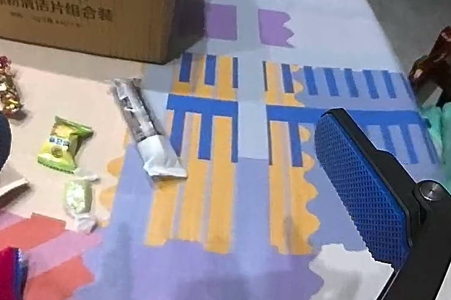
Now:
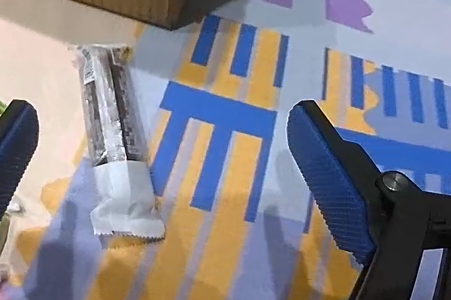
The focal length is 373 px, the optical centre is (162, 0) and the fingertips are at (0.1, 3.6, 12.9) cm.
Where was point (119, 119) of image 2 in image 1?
[147, 114]
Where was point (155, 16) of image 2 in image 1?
[152, 58]
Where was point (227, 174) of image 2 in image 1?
[215, 138]
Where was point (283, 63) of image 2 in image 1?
[237, 74]
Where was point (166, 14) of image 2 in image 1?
[159, 56]
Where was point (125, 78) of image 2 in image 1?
[142, 94]
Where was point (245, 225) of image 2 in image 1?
[232, 165]
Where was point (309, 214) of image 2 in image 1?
[270, 154]
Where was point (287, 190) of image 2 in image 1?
[253, 143]
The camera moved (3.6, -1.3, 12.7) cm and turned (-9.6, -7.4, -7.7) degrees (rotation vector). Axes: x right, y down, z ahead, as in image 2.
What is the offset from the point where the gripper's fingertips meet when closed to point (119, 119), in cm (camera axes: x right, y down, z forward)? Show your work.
In image 1: (147, 114)
Lens distortion: small
Without the rotation = (147, 114) rotated by (9.6, 7.4, 7.7) degrees = (184, 49)
Parallax in y = 49 − 119 = -70 px
Pixels from centre = 49 − 0 = 49 px
Depth = (focal length × move down − pixels from centre × move ahead) ÷ parallax = (373 × (-1.3) − 49 × 12.7) ÷ (-70) = (-484.9 − 622.3) ÷ (-70) = -1107.2 ÷ (-70) = 15.8 cm
Right of the camera ≈ -1.9 cm
Down from the camera ≈ 5.3 cm
Offset = (right, down, depth) − fingertips = (-1.9, 5.3, 15.8) − (0.1, 3.6, 12.9) = (-2.0, 1.7, 2.9) cm
Would closing now pinch that exact spot? no
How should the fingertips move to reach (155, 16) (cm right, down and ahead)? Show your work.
In image 1: (152, 58)
Lens distortion: small
Without the rotation = (152, 58) rotated by (9.6, 7.4, 7.7) degrees = (197, -3)
Parallax in x = 197 − 155 = 42 px
Pixels from centre = 197 − 162 = 35 px
Depth = (focal length × move right − pixels from centre × move ahead) ÷ parallax = (373 × 3.6 − 35 × 12.7) ÷ 42 = (1342.8 − 444.5) ÷ 42 = 898.3 ÷ 42 = 21.4 cm
Right of the camera = (x − centre x) × depth ÷ focal length = (155 − 162) × 21.4 ÷ 373 = -0.4 cm
Down from the camera = (y − centre y) × depth ÷ focal length = (16 − 0) × 21.4 ÷ 373 = 0.9 cm
Offset = (right, down, depth) − fingertips = (-0.4, 0.9, 21.4) − (0.1, 3.6, 12.9) = (-0.5, -2.7, 8.5) cm
Would closing now pinch that exact spot? no
